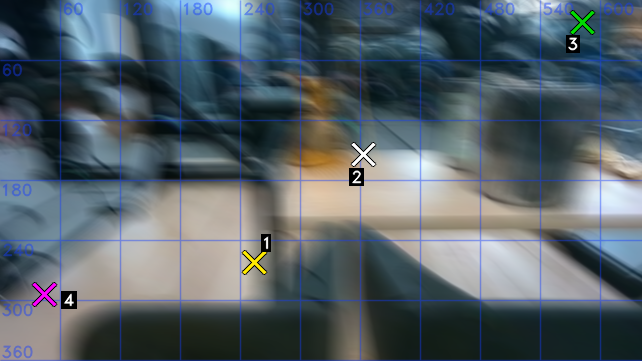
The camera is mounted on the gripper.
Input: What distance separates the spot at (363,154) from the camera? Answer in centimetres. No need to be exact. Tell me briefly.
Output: Approximately 41cm.
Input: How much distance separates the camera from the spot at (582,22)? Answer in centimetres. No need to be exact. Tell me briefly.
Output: About 353cm.
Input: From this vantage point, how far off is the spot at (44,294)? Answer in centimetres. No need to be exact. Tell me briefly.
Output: 39cm or so.
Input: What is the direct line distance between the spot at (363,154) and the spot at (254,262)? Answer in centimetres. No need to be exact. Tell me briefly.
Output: Around 21cm.
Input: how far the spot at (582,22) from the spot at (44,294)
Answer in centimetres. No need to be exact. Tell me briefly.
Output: Somewhere around 488cm.
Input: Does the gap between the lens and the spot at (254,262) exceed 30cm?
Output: yes
